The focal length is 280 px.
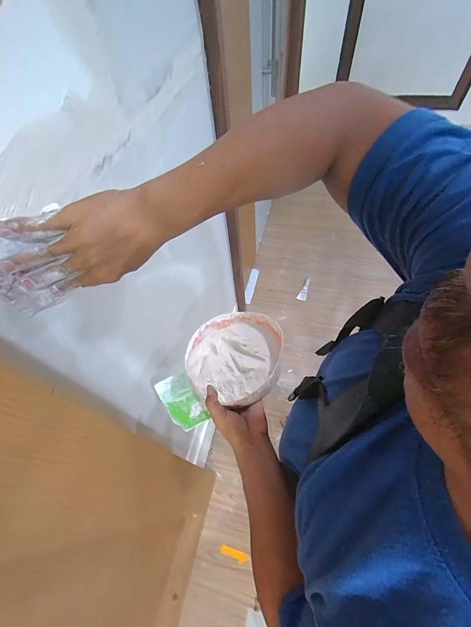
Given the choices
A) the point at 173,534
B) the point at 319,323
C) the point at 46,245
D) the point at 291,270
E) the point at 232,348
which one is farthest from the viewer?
the point at 291,270

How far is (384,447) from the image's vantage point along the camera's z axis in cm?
20.7

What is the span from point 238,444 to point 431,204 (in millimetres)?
425

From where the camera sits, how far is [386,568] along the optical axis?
0.18m

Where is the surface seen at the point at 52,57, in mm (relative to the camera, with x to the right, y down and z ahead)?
(-204, -285, 309)

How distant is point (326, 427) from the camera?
0.32 metres

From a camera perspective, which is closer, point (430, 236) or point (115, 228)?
point (430, 236)

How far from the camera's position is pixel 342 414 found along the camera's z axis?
0.28 m

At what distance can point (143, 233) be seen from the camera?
285 mm

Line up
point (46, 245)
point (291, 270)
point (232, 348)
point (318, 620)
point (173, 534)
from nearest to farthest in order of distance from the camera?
point (318, 620) → point (46, 245) → point (232, 348) → point (173, 534) → point (291, 270)

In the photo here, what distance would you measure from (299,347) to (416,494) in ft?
4.82

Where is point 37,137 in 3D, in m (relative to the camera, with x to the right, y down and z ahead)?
(-0.226, -0.200, 0.317)

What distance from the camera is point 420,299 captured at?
0.24m

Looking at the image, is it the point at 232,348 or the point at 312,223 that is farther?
the point at 312,223

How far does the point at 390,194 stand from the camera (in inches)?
10.56

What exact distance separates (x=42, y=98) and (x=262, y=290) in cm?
155.8

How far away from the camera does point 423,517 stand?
0.17m

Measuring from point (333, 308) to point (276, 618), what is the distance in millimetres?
1602

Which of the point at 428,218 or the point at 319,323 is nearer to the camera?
the point at 428,218

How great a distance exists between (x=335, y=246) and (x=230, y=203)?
6.087ft

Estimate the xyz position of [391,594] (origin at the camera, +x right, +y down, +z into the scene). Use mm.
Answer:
(97, 175, 172)

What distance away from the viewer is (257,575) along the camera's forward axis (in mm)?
368

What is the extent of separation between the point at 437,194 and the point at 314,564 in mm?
323
